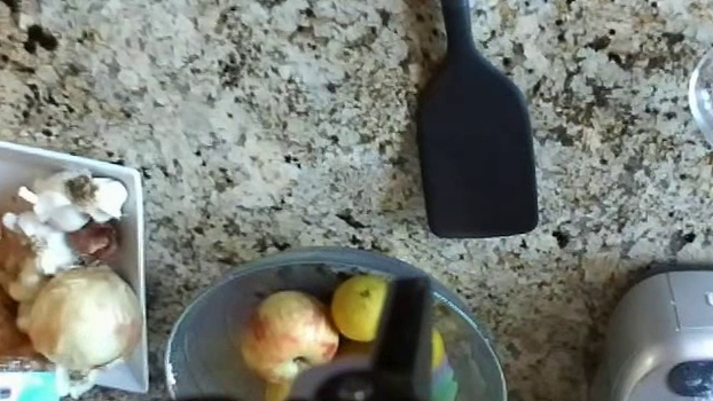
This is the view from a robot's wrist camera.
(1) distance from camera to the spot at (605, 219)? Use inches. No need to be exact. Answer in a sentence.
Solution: It's roughly 28 inches from the lens.
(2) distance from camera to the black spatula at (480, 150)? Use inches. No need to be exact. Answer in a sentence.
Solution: It's roughly 27 inches from the lens.
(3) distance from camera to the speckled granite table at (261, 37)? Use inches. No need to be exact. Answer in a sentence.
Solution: It's roughly 27 inches from the lens.
